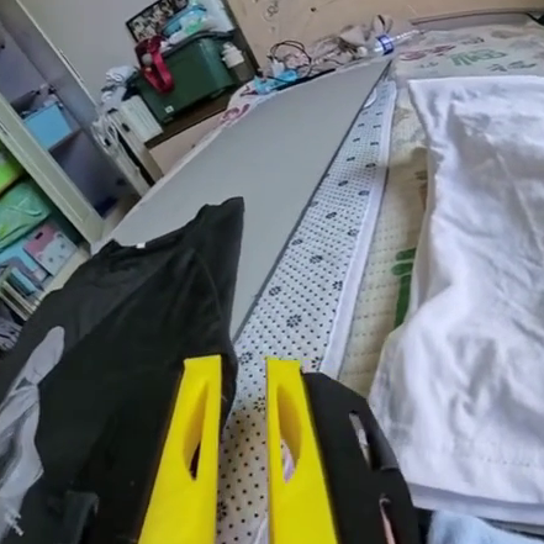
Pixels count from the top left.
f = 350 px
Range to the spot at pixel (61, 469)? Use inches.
8.5 in.
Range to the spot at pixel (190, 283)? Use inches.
13.0 in.
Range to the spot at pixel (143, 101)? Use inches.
79.1 in.
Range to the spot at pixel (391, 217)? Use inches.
12.5 in.
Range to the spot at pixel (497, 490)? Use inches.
3.9 in.
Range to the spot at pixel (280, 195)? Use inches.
17.4 in.
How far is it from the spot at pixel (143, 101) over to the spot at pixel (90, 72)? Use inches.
26.4 in.
